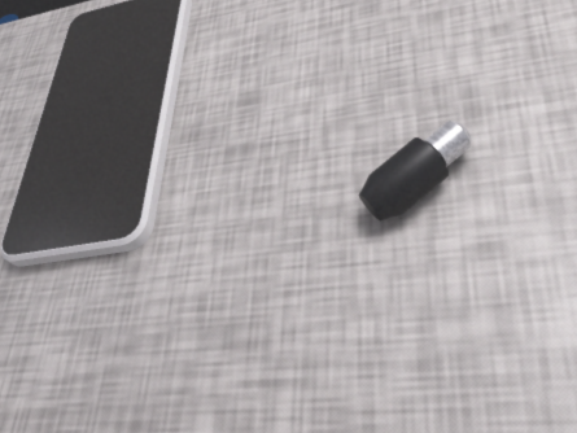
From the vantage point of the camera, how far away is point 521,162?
215mm

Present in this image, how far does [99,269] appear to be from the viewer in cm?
25.6

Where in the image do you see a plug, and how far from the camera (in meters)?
(414,171), 0.209 meters

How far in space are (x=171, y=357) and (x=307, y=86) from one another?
0.118 meters

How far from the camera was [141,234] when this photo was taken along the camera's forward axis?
249 mm

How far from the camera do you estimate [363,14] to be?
27.4 centimetres

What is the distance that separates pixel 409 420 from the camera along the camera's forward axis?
7.42 inches

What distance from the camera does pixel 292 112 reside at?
10.28 inches

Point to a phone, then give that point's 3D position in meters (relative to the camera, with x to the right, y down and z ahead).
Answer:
(101, 134), at (-0.080, -0.035, 0.282)

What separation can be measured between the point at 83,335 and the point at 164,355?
3.6cm

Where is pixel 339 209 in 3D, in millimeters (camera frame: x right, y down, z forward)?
(18, -3, 231)

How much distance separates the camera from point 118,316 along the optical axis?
0.792 ft

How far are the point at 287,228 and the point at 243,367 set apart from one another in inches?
1.99

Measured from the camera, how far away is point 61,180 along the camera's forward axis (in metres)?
0.276

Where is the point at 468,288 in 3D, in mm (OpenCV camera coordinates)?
(55, 22, 201)
